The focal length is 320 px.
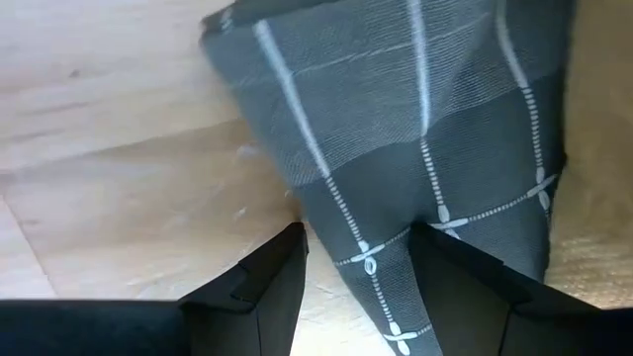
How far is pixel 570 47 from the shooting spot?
0.09 m

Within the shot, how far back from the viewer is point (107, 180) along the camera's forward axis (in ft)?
0.29

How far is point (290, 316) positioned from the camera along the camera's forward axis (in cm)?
8.2

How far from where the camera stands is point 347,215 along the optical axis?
0.321 feet

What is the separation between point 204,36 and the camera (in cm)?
8.0

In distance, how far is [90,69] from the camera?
0.08m

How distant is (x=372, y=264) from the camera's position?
0.10 m

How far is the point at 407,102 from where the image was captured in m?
0.09

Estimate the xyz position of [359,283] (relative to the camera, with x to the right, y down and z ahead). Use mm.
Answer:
(13, 33, 104)

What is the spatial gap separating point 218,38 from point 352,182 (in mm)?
53

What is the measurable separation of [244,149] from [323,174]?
24 millimetres

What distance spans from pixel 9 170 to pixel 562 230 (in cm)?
16.3

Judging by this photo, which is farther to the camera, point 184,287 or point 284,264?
point 184,287

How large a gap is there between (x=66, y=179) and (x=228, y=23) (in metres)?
0.06

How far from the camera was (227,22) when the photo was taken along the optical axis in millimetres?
79

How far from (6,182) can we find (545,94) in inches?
5.95

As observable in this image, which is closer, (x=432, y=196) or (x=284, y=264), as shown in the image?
(x=284, y=264)

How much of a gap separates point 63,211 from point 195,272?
4.0cm

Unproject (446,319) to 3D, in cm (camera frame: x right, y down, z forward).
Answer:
(3.1, 3.4, 7.8)

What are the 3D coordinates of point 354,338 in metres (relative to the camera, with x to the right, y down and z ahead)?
(0.013, 0.056, 0.114)
